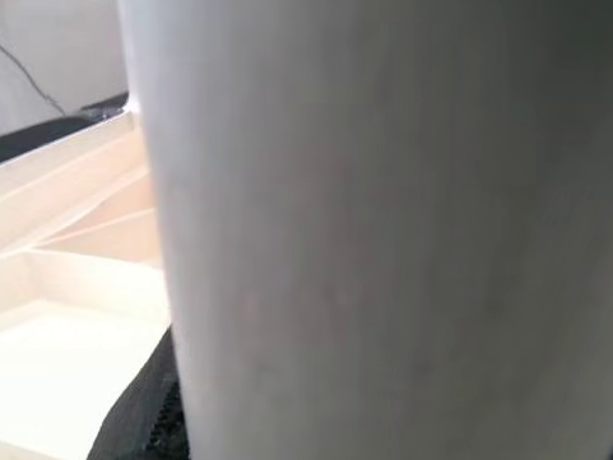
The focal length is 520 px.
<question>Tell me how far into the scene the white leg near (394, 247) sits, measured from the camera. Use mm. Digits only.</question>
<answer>45</answer>
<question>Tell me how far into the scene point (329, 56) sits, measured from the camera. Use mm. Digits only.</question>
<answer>40</answer>
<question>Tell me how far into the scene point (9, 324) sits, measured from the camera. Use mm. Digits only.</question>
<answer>244</answer>
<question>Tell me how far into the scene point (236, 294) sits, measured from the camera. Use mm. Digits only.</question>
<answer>52</answer>
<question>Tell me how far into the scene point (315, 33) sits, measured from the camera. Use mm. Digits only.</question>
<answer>40</answer>
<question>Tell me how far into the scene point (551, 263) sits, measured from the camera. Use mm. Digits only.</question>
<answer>46</answer>
